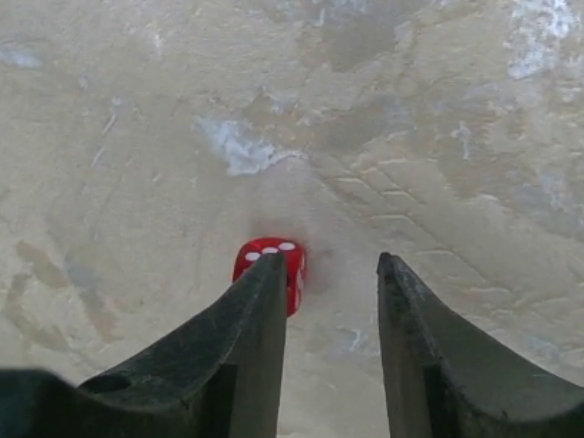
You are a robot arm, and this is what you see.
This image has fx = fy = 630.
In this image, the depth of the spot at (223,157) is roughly 17.5 centimeters.
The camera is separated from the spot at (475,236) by 17.0 centimeters.
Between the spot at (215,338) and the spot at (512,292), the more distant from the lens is the spot at (512,292).
